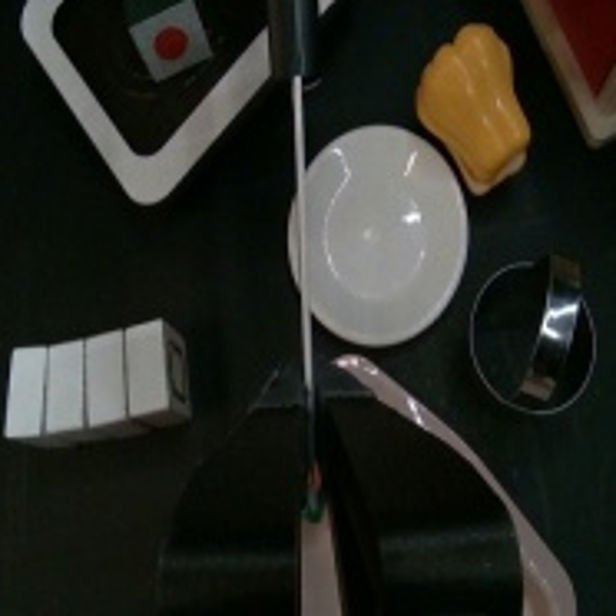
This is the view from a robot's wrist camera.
| the spot at pixel (x=485, y=77) depth (from camera) | 0.275 meters |
| distance between the spot at pixel (x=349, y=114) and the spot at pixel (x=369, y=81) | 0.021 meters |
| white plate visible | 1 |
| white square tray (x, y) | (x=91, y=84) |
